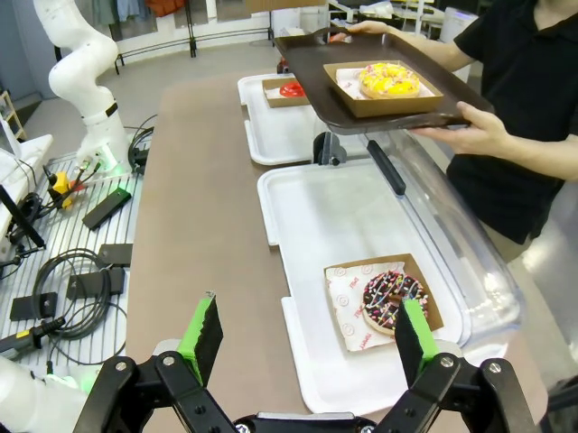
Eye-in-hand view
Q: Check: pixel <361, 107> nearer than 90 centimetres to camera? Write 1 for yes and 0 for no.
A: 1
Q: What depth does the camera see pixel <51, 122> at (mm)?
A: 2785 millimetres.
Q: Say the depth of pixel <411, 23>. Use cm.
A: 260.9 centimetres.
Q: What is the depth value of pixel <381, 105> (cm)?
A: 40.6 centimetres.
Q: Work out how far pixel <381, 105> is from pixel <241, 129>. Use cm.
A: 45.2 centimetres.
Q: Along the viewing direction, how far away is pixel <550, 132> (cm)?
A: 43.4 centimetres.
